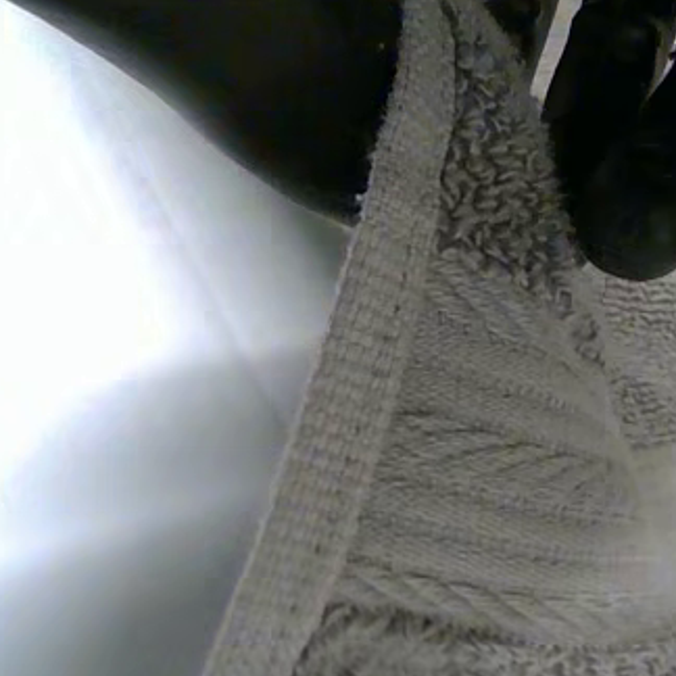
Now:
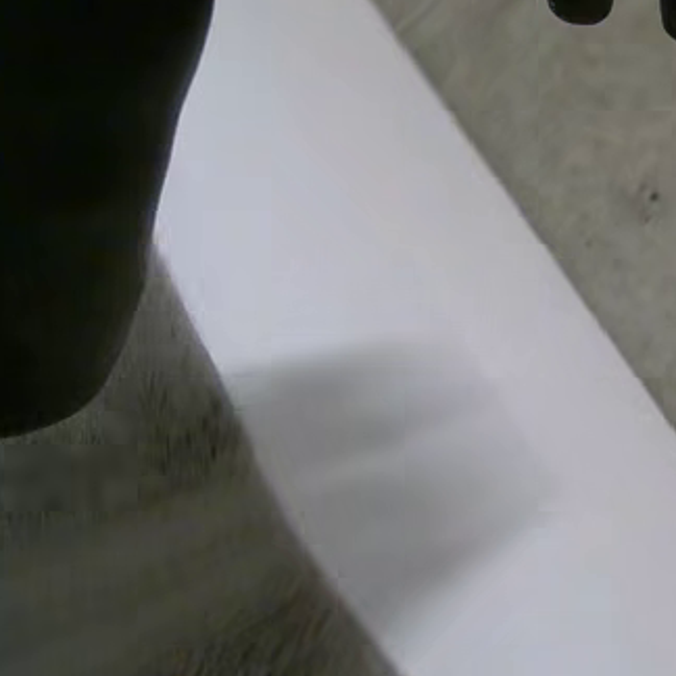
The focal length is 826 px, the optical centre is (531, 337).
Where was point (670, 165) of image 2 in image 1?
out of view
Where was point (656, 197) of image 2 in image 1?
out of view
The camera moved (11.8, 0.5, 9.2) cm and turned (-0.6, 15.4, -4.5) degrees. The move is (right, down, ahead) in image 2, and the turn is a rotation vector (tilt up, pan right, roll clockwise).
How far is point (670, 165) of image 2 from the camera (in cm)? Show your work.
In image 1: out of view, so can't triangulate
Depth by eye ≈ 50.9 cm
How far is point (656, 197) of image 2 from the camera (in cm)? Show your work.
In image 1: out of view, so can't triangulate
Depth by eye ≈ 51.5 cm
